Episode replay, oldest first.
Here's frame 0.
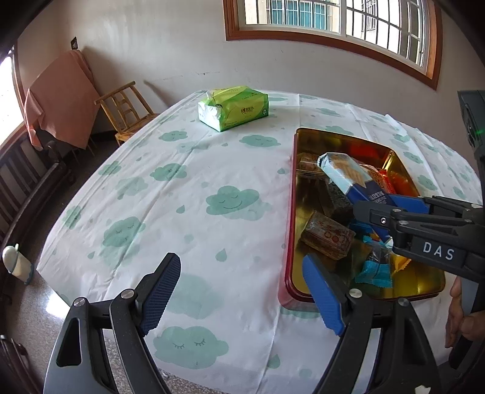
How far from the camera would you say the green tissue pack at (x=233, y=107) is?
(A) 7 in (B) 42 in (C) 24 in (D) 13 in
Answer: D
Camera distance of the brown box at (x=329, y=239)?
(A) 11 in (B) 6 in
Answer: B
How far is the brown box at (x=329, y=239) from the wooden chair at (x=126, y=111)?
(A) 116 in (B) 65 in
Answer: B
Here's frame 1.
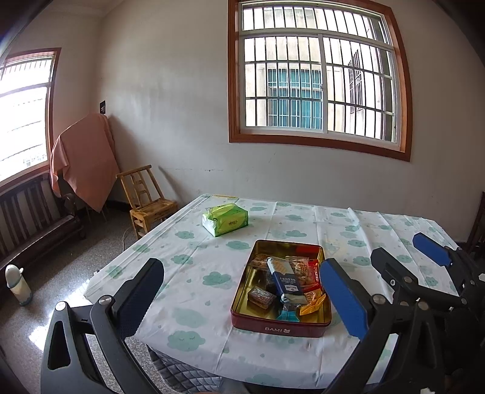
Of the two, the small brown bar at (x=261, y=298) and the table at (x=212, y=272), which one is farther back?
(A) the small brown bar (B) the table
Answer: B
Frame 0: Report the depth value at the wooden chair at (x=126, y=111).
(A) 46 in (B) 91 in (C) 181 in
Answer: A
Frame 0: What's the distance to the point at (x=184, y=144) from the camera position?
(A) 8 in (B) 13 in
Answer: B
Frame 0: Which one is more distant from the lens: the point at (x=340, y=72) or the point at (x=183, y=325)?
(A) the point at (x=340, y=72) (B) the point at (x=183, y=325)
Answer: A
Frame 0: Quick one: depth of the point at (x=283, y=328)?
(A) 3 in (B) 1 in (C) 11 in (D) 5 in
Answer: D
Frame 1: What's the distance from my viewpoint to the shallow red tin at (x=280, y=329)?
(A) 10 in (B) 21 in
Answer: A
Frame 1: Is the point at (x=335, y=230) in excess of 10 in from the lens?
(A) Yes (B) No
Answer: A
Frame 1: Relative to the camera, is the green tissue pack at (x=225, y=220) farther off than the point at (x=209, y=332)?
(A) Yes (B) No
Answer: A
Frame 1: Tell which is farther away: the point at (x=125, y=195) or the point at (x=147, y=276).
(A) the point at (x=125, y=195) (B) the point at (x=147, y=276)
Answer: A
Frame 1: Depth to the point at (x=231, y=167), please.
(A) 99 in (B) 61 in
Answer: B
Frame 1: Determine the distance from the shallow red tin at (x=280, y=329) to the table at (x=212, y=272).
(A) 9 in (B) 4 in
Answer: A
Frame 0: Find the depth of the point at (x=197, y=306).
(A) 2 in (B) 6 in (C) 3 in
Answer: B
